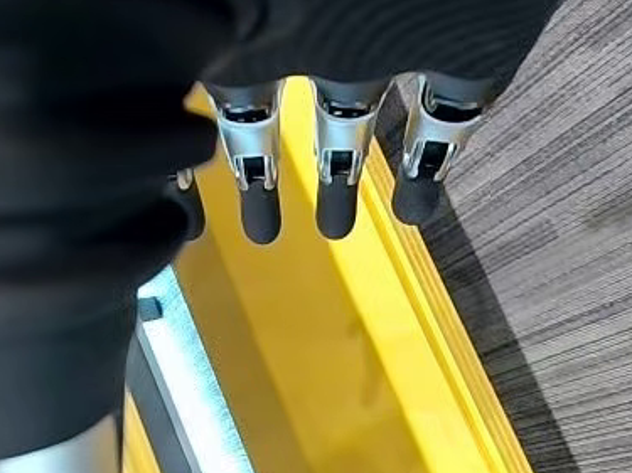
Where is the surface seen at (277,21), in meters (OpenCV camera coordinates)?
(-0.005, -0.027, 0.072)

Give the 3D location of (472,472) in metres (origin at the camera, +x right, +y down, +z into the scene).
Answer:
(0.159, 0.238, 0.515)

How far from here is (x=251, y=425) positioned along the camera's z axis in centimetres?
78.8

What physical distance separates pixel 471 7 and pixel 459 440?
1.699 ft

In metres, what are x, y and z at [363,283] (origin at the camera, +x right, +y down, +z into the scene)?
(0.053, 0.053, 0.591)

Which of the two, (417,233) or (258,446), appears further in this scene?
(258,446)

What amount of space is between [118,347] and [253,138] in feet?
0.324

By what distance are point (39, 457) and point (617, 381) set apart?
0.675 meters

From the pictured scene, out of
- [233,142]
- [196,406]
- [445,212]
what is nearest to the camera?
[233,142]

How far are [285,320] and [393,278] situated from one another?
0.192m

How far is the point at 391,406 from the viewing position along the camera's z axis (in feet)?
1.901

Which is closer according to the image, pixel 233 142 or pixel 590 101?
pixel 233 142

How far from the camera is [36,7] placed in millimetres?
46

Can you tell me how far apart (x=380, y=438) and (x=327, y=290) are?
0.185 meters

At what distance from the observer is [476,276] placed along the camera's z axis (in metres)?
0.713

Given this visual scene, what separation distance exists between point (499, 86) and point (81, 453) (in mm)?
98

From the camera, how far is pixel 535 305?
0.661 meters

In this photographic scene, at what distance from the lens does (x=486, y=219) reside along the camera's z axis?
696mm

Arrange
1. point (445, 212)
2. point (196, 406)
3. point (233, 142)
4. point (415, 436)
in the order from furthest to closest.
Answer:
point (196, 406)
point (445, 212)
point (415, 436)
point (233, 142)

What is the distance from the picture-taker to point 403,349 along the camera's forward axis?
559mm

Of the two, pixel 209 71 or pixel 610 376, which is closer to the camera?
pixel 209 71

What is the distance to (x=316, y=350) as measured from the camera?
658mm

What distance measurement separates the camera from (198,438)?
88.8cm
